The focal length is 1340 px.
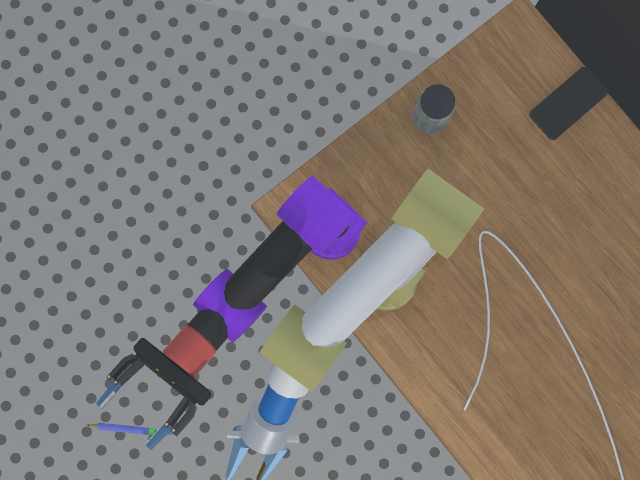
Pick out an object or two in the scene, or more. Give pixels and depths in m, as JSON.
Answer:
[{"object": "phone", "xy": [568, 103], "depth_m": 2.497}]

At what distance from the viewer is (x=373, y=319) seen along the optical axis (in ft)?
7.955

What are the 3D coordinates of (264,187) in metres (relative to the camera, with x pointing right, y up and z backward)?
(-0.139, 0.131, -3.351)

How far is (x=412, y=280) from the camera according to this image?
2.296 meters

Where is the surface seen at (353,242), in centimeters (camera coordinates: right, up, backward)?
(6.0, -0.4, -241.0)

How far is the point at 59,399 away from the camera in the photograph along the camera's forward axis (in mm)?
3245

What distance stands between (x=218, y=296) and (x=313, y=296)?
3.954 ft

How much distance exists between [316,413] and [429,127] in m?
1.066

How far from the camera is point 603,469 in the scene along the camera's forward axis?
240.2cm

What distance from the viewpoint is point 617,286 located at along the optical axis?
2455 mm

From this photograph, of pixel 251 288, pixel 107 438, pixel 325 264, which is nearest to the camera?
pixel 251 288

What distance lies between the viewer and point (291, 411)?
1.889 metres

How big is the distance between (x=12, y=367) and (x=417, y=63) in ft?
4.150

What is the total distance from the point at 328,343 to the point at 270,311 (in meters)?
1.525

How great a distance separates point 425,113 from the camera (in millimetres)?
2377

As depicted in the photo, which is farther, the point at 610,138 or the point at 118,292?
the point at 118,292

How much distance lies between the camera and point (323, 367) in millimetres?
1780

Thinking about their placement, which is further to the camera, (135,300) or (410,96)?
(135,300)
